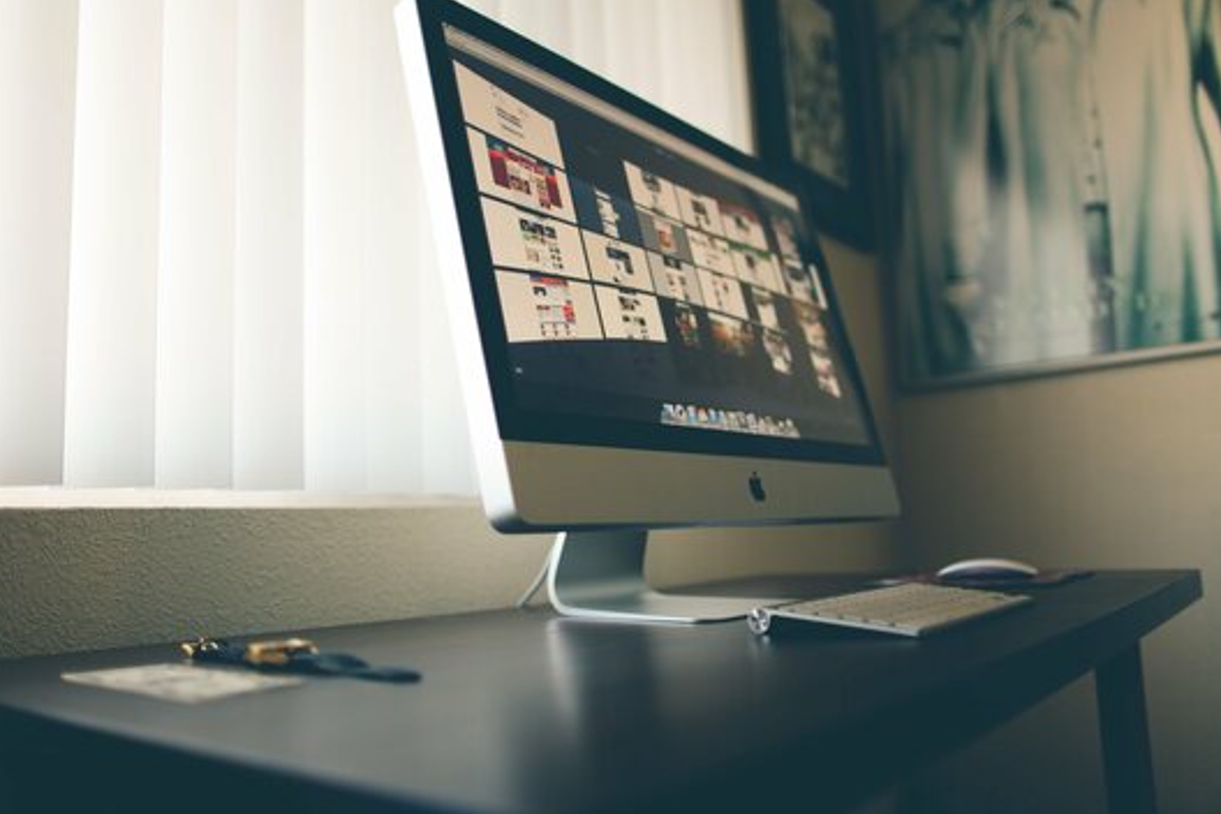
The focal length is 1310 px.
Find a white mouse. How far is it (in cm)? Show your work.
Pixel: (986, 570)
Edges: (935, 572), (1037, 570)
Apparent span = sqrt((1037 - 935)^2 + (572 - 570)^2) = 102 px
True span: about 10.8 cm
Distance from the camera = focal length * true span / apparent span = 1310 * 10.8 / 102 = 138.7 cm
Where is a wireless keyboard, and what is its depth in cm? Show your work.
Pixel: (891, 609)
Edges: (748, 616), (1030, 602)
Apparent span = sqrt((1030 - 748)^2 + (616 - 602)^2) = 282 px
True span: about 21.6 cm
Distance from the camera = focal length * true span / apparent span = 1310 * 21.6 / 282 = 100.3 cm
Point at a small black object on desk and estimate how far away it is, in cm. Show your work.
Pixel: (290, 660)
Edges: (179, 646), (417, 674)
Apparent span = sqrt((417 - 179)^2 + (674 - 646)^2) = 240 px
True span: about 15.8 cm
Distance from the camera = focal length * true span / apparent span = 1310 * 15.8 / 240 = 86.2 cm
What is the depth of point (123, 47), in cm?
116.0
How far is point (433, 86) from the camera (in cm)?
105.8
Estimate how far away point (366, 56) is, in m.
1.376
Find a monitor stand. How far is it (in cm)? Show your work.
Pixel: (623, 583)
Edges: (551, 563), (773, 602)
Apparent span = sqrt((773 - 551)^2 + (602 - 563)^2) = 225 px
True span: about 21.3 cm
Distance from the camera = focal length * true span / apparent span = 1310 * 21.3 / 225 = 124.0 cm
